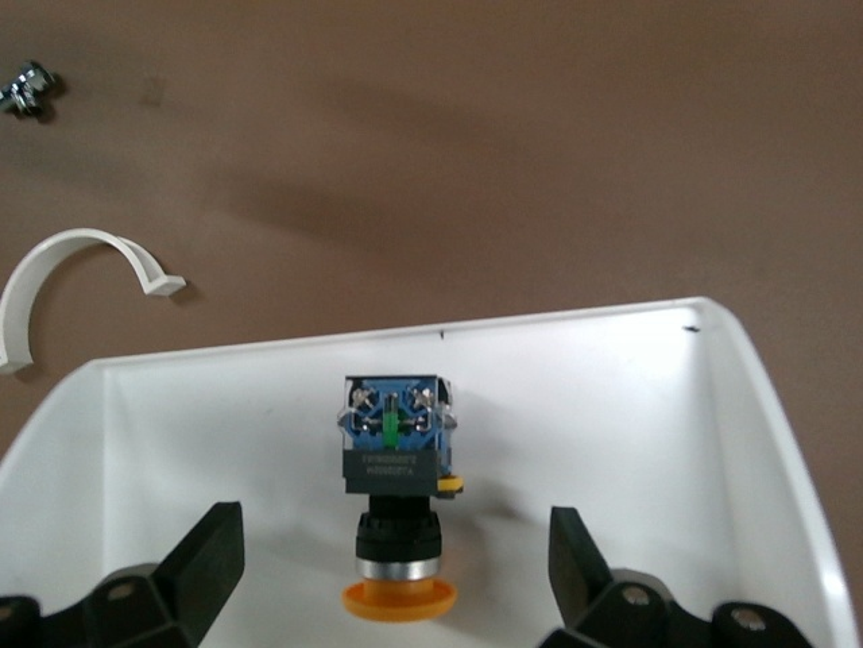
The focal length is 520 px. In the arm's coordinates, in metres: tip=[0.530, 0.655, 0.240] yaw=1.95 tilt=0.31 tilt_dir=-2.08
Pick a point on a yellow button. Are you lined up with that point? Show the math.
Yellow button: at (394, 519)
Spot straight below the gripper: (412, 505)
Offset right in the picture ~ -0.006 m
Offset up in the picture ~ -0.005 m
Picture right, in the arm's axes = (cos(yaw), sin(yaw)) = (cos(1.95), sin(1.95)) = (-0.370, 0.929)
Picture up, in the arm's axes = (-sin(yaw), cos(yaw)) = (-0.929, -0.370)
Move = offset right * picture right + offset up * picture up = -0.006 * (-0.370, 0.929) + (-0.005) * (-0.929, -0.370) = (0.007, -0.004) m
Target = tip + move = (0.530, 0.655) + (0.007, -0.004) = (0.537, 0.651) m
Length of the move = sqrt(0.007**2 + (-0.004)**2) = 0.008 m
Lined up (within 0.02 m)? 0.008 < 0.02, so yes
